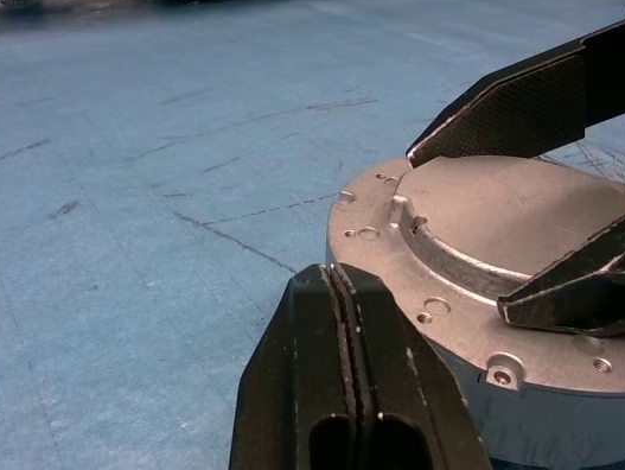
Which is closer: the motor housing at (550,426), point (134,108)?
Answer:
the motor housing at (550,426)
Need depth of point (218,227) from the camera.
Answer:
179 mm
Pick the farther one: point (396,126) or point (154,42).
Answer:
point (154,42)
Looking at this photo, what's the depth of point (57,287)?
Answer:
148 mm
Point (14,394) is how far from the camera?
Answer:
116 mm
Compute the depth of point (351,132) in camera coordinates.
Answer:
256 mm
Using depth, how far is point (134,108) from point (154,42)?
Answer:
154 mm
